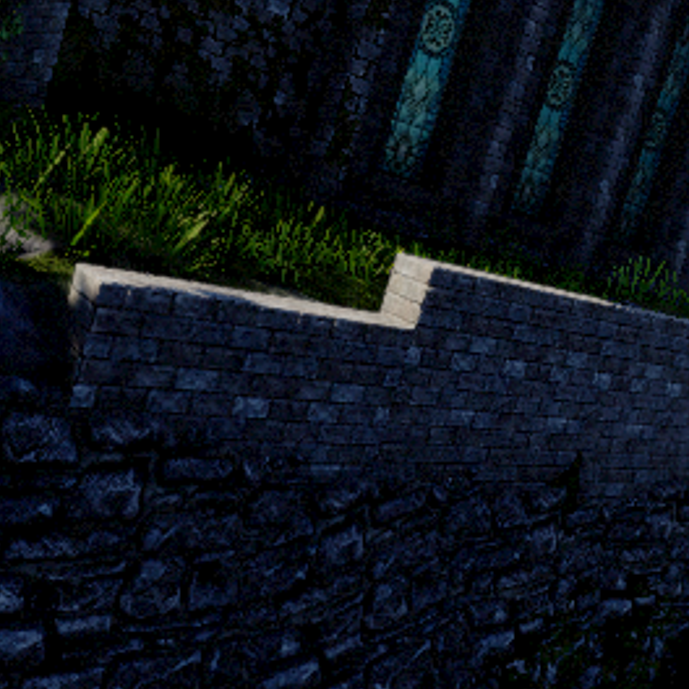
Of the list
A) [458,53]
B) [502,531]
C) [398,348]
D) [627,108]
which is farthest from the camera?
[627,108]

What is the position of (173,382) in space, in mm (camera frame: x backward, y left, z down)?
(-6234, 1283, 263)

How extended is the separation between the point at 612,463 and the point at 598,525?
0.78 metres

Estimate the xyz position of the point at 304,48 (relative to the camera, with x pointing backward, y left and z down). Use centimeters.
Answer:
(-1109, 56, -408)

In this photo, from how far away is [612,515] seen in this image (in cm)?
1047

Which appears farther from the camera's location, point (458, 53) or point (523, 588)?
point (458, 53)

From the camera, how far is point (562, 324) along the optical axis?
346 inches

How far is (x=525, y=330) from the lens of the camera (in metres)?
8.47

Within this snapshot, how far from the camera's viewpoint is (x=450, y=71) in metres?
12.8

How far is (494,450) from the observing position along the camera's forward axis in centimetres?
877

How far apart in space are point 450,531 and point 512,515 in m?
0.94

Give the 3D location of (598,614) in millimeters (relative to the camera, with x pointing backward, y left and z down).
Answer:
(-10537, -3021, 3177)

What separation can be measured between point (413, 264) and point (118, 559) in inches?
139

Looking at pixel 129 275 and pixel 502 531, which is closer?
pixel 129 275

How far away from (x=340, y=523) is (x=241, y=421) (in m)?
1.55

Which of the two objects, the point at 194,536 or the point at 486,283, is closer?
the point at 194,536

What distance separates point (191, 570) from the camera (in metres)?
6.74

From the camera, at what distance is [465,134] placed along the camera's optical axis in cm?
1306

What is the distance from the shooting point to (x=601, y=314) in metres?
9.14

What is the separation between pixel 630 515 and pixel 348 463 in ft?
15.4

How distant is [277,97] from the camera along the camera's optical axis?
1110 centimetres

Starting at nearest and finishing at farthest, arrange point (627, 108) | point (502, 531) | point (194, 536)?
point (194, 536) → point (502, 531) → point (627, 108)

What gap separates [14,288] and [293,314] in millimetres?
2138
